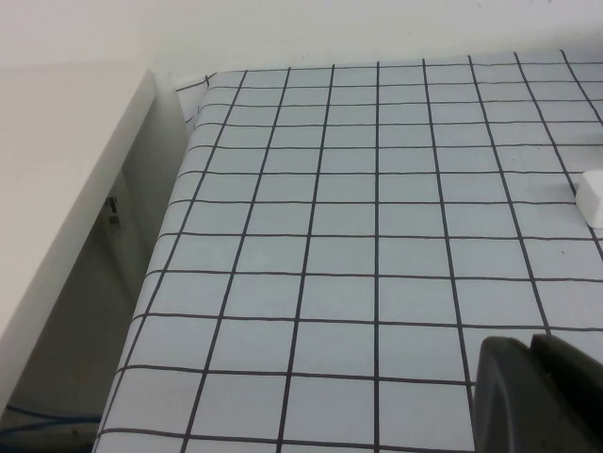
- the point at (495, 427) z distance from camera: 10.1 centimetres
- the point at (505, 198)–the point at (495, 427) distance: 33.5 centimetres
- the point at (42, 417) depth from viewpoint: 56.3 centimetres
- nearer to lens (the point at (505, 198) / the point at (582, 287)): the point at (582, 287)
